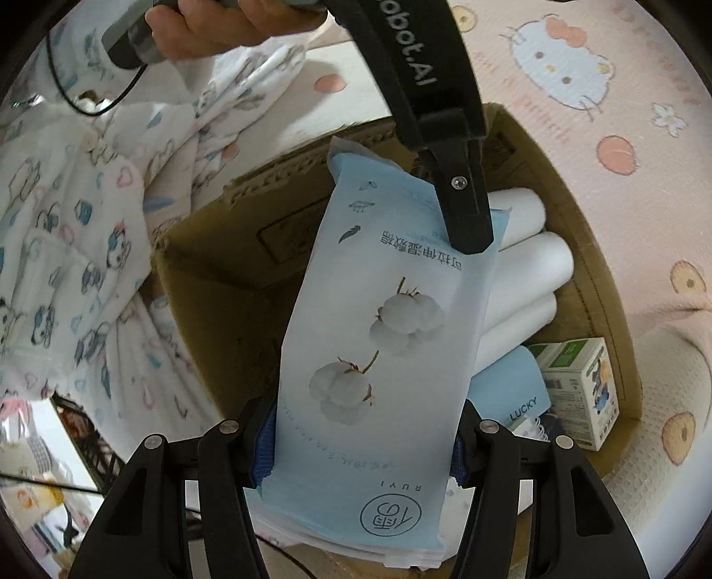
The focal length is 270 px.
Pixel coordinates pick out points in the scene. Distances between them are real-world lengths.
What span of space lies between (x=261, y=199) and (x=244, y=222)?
0.66 inches

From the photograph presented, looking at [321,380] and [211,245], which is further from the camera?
[211,245]

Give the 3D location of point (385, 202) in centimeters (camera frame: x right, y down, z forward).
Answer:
(1.2, -3.8, 10.4)

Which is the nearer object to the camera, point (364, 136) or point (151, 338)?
point (364, 136)

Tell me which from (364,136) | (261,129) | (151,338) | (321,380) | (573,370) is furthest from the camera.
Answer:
(261,129)

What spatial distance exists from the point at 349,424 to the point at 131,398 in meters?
0.204

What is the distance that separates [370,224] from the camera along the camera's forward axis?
10.3 centimetres

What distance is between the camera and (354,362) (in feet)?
0.295

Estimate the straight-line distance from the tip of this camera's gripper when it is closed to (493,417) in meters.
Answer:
0.102

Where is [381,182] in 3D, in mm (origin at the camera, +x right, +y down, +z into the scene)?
(11, -48, 107)

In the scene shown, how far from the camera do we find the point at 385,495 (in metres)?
0.076

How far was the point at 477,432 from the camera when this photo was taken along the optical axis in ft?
0.249

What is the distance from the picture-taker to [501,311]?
0.457 feet

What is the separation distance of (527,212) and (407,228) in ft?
0.352

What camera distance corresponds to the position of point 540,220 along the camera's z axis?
14.9 centimetres

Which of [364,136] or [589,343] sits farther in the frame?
[589,343]

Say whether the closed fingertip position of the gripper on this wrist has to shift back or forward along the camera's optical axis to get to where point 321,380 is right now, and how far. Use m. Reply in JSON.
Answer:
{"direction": "back", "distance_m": 0.040}

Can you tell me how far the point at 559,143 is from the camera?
276 mm

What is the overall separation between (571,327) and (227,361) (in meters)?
0.246

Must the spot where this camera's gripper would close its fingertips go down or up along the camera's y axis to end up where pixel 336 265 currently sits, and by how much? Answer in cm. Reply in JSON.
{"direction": "up", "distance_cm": 4.9}

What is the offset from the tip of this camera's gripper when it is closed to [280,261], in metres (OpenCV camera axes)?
(-0.056, -0.064, 0.063)

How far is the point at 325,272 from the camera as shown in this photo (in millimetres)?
99

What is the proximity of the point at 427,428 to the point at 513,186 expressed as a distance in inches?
7.35

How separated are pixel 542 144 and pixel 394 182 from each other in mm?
381

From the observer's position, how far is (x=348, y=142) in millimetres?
114

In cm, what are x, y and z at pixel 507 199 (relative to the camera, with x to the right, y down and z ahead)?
(9.6, -6.3, 14.8)

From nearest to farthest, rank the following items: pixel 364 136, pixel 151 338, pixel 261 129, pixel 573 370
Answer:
pixel 364 136, pixel 573 370, pixel 151 338, pixel 261 129
